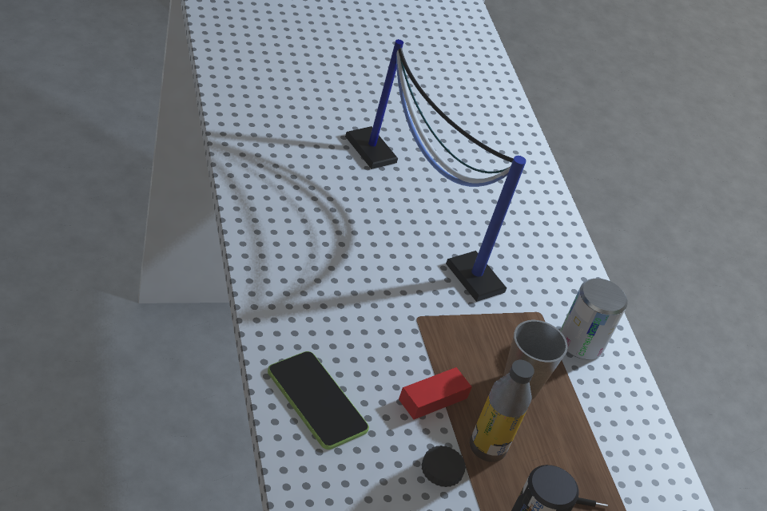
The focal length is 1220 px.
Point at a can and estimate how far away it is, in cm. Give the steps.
Position in the image: (594, 318)
Edges: (574, 355), (611, 282)
Size in pixels = sqrt((611 - 574)^2 + (355 - 282)^2) = 82 px
Physical size ≈ 12.5 cm
Distance = focal length * physical size / size in pixels = 1220 * 12.5 / 82 = 186.0 cm
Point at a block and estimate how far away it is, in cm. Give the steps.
Position in the image: (435, 393)
Edges: (403, 405), (466, 380)
Size in pixels = sqrt((466 - 403)^2 + (405 - 380)^2) = 68 px
Physical size ≈ 10.0 cm
Distance = focal length * physical size / size in pixels = 1220 * 10.0 / 68 = 179.4 cm
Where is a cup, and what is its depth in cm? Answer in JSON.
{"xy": [538, 346], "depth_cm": 177.4}
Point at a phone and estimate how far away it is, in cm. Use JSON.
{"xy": [318, 400], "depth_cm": 168.6}
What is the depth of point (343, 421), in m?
1.669
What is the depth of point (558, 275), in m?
1.987
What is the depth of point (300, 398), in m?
1.681
